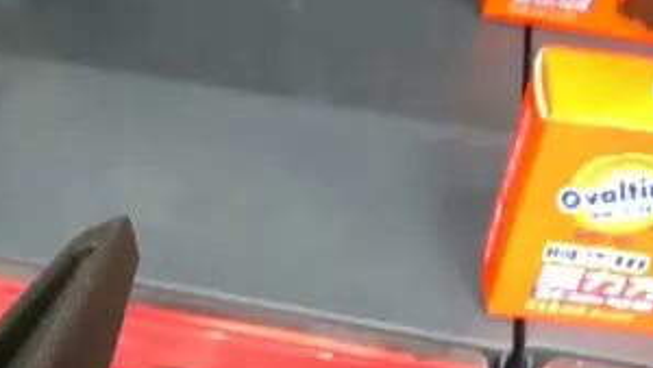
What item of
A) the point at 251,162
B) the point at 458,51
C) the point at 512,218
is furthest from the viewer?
the point at 458,51

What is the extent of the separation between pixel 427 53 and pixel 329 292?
0.202 meters

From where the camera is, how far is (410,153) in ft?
1.201

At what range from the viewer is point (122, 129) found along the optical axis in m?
0.375

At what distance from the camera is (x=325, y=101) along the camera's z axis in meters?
0.398

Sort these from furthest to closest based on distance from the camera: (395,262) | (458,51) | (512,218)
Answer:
1. (458,51)
2. (395,262)
3. (512,218)

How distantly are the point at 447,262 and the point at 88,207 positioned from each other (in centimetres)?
16.4

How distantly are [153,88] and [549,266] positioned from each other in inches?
9.57

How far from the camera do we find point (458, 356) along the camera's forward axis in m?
0.272

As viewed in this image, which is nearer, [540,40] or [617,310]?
[617,310]

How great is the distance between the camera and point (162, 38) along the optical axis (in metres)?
0.443

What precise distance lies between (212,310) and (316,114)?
14.0 cm

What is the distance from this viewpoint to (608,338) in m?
0.273

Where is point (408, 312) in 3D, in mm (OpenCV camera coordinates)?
(34, 53, 287)

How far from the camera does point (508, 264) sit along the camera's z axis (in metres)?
0.263

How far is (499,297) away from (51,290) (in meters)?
0.207

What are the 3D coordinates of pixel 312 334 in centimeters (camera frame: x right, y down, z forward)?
(-0.5, 6.0, 27.9)

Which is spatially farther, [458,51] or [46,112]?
[458,51]

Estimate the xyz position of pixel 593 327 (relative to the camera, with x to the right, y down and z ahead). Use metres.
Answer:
(0.108, 0.058, 0.277)

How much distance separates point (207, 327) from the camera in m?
0.284

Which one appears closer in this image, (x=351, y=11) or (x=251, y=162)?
(x=251, y=162)

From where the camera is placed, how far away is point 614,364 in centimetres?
26.4

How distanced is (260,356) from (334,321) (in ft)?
0.107
